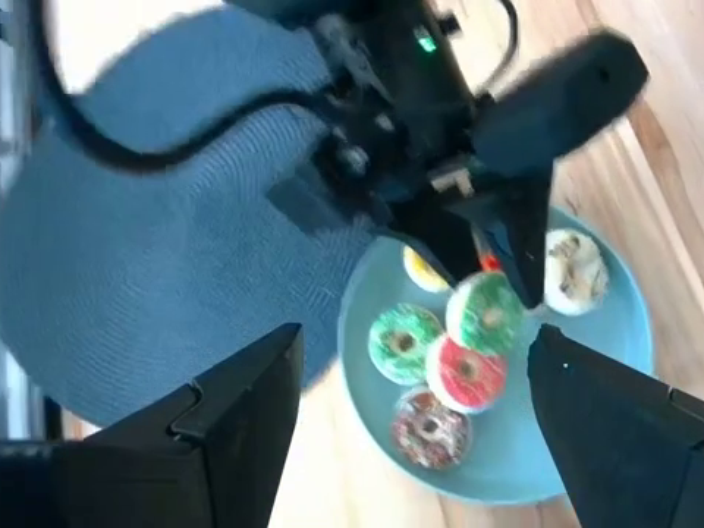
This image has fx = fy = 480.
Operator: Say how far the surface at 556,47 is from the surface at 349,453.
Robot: About 31.4cm
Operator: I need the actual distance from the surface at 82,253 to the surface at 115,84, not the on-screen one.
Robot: About 17.1cm
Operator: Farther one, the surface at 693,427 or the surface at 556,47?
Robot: The surface at 556,47
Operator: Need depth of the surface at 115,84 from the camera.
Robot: About 48.2cm
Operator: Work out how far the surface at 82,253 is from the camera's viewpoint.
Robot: About 44.7cm
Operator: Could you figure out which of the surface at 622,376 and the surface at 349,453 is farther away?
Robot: The surface at 349,453
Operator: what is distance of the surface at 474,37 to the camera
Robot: About 34.9cm
